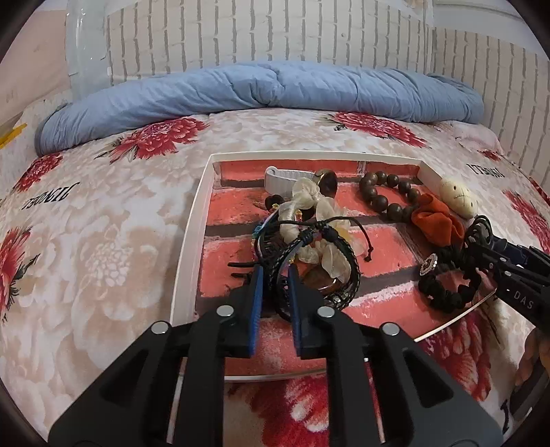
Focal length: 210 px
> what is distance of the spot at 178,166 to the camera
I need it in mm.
~299 millimetres.
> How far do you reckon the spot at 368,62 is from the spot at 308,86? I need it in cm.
~66.7 centimetres.
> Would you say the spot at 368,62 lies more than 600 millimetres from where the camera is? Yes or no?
Yes.
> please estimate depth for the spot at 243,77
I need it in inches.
~19.9 inches.
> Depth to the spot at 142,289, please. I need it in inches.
~5.7 inches.
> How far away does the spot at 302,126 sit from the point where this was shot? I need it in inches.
~17.6 inches.
